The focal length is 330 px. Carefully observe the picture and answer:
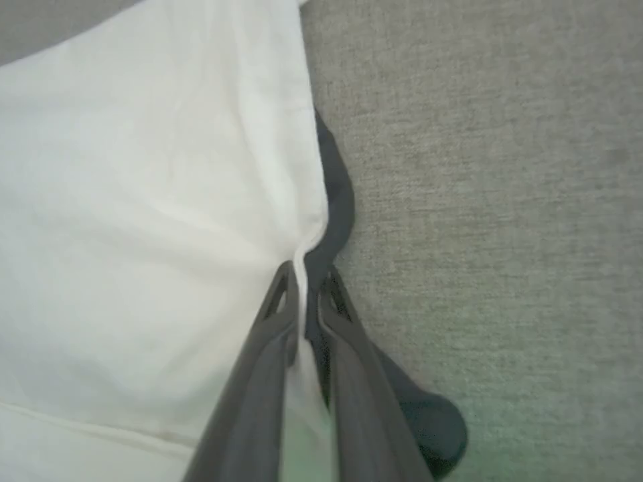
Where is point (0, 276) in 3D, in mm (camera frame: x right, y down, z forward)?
(-147, 17, 136)

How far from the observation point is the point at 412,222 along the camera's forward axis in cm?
9.8

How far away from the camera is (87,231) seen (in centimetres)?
13.1

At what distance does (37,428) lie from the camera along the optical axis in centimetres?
12.6

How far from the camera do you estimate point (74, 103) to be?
13.8 cm

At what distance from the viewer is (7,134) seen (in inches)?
5.55

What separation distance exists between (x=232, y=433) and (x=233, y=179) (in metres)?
0.091

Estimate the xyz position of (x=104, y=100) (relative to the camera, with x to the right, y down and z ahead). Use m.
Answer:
(-0.095, -0.062, 0.136)

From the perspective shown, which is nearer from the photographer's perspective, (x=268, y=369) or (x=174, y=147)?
(x=268, y=369)

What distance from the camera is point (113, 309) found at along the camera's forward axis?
0.411ft

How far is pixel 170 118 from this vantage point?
0.132 meters

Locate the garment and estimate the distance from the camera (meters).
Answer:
(86,221), 0.131 meters

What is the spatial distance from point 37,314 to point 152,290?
0.194 ft

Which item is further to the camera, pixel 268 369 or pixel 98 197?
pixel 98 197

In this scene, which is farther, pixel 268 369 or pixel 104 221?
pixel 104 221

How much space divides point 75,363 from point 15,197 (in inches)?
3.24

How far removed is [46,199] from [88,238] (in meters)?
0.030

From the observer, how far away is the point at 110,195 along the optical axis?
130mm
